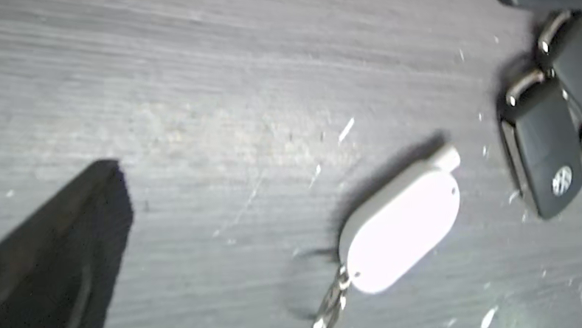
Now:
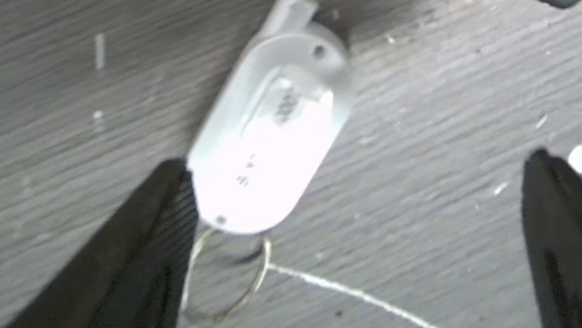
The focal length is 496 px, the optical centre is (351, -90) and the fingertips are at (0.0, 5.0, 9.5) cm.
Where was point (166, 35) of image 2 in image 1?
[379, 138]
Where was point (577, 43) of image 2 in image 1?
[520, 242]
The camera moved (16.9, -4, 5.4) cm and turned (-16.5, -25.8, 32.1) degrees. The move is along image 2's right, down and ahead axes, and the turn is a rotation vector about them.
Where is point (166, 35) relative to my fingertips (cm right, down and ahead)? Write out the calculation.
Same point in image 1: (379, 138)
Lens distortion: small
With the camera's turn undone = (379, 138) rotated by (16.5, 25.8, -32.1) degrees = (700, -108)
Parallax in x = 700 - 166 = 534 px
Pixels from centre = 700 - 351 = 349 px
Depth = (focal length * move right - pixels from centre * move ahead) / parallax = (496 * 16.9 - 349 * 5.4) / 534 = (8382.4 - 1884.6) / 534 = 6497.8 / 534 = 12.2 cm
Right of the camera ~ -4.6 cm
Down from the camera ~ 2.9 cm
Offset = (right, down, depth) - fingertips = (-4.6, 2.9, 12.2) - (0.0, 5.0, 9.5) = (-4.6, -2.1, 2.7) cm
Between the fingers? no
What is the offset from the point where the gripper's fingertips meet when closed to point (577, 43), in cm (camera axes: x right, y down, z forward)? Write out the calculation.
Same point in image 1: (520, 242)
Lens distortion: small
With the camera's turn undone = (520, 242) rotated by (16.5, 25.8, -32.1) degrees = (956, -83)
Parallax in x = 956 - 577 = 379 px
Pixels from centre = 956 - 351 = 605 px
Depth = (focal length * move right - pixels from centre * move ahead) / parallax = (496 * 16.9 - 605 * 5.4) / 379 = (8382.4 - 3267) / 379 = 5115.4 / 379 = 13.5 cm
Right of the camera ~ 6.1 cm
Down from the camera ~ 3.4 cm
Offset = (right, down, depth) - fingertips = (6.1, 3.4, 13.5) - (0.0, 5.0, 9.5) = (6.1, -1.6, 4.0) cm
Between the fingers? no
